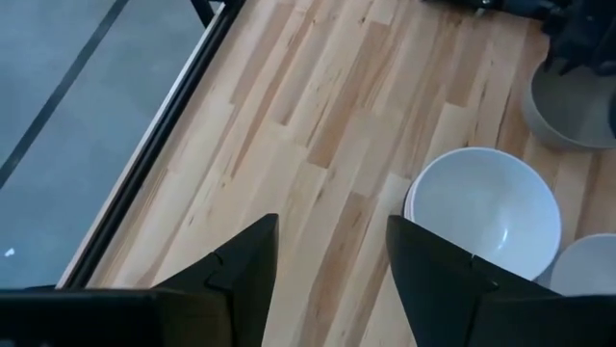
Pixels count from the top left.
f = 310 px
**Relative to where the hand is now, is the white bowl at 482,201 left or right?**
right

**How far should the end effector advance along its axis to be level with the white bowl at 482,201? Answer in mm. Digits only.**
262

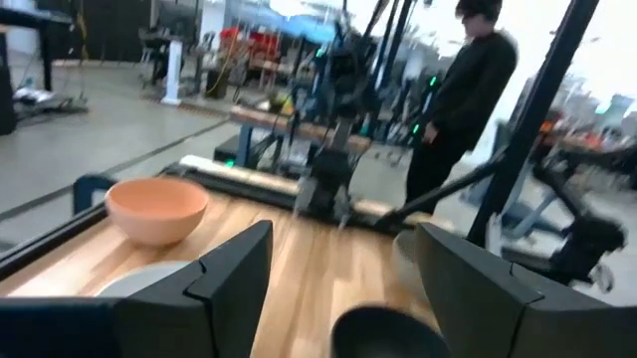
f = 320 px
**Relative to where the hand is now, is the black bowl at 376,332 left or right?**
right

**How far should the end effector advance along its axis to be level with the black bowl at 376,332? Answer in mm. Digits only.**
215

